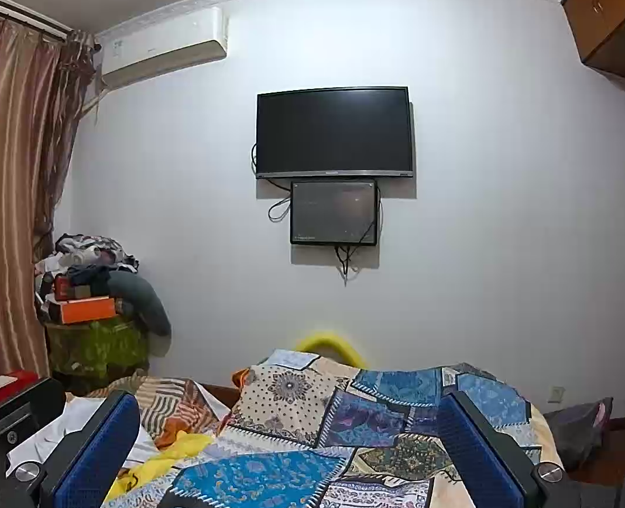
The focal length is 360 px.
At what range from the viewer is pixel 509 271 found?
5.009ft

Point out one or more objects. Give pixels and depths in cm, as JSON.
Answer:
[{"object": "patchwork blue bedspread", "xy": [355, 493], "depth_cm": 46.3}]

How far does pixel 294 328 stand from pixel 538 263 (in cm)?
125.0

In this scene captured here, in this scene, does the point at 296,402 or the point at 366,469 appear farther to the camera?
the point at 296,402

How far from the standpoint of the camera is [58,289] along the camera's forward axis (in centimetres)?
149.7

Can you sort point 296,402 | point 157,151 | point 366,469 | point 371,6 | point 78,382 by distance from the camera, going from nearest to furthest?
point 366,469
point 296,402
point 78,382
point 371,6
point 157,151

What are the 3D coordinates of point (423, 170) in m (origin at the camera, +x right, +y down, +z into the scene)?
(0.519, -0.394, 1.604)

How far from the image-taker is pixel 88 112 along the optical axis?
200.6cm

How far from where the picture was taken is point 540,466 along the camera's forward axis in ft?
0.233

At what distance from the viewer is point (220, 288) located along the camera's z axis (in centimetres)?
181.7

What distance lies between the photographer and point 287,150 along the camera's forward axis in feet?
5.450

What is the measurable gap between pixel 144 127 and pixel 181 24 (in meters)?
0.668

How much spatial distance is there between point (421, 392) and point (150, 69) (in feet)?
7.225

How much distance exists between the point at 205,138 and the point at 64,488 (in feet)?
6.438

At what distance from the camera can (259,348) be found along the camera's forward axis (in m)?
1.784

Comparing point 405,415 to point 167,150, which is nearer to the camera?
point 405,415

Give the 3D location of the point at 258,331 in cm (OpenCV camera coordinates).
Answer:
(-27.2, 39.0, 178.3)

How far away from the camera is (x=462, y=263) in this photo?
5.167ft
